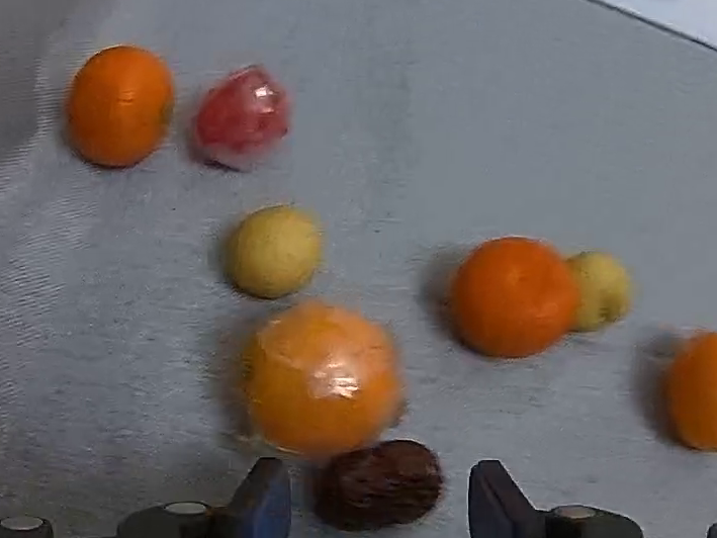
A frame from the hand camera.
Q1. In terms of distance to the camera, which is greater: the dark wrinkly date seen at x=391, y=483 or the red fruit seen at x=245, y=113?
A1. The red fruit is more distant.

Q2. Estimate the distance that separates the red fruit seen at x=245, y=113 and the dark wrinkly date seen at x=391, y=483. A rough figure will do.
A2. About 5 in, straight-line.

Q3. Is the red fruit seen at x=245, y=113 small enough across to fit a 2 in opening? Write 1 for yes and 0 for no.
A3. 1

